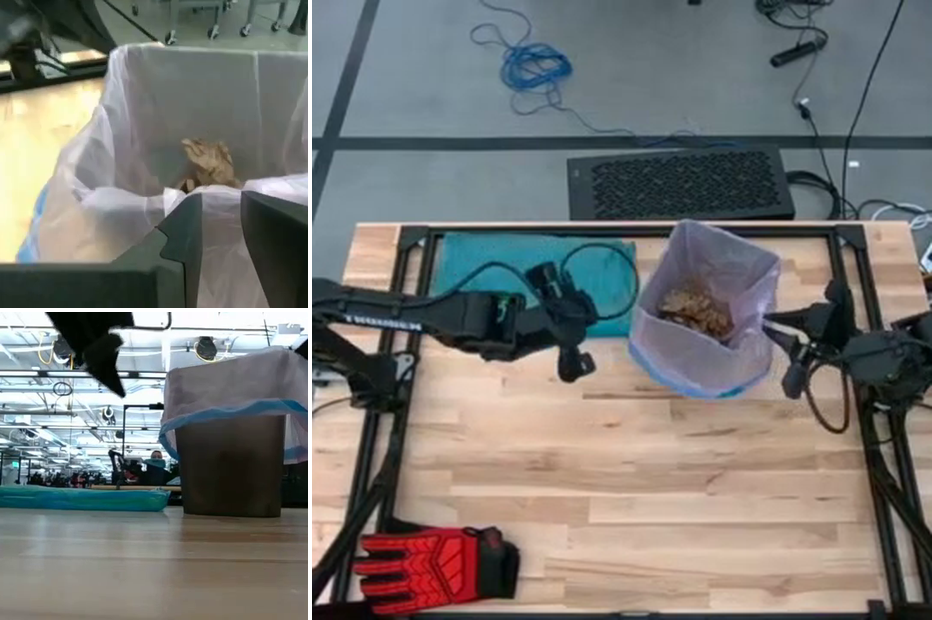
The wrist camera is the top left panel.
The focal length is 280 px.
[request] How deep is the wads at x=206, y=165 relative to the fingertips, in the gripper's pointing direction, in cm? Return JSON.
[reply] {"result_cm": 16.1}
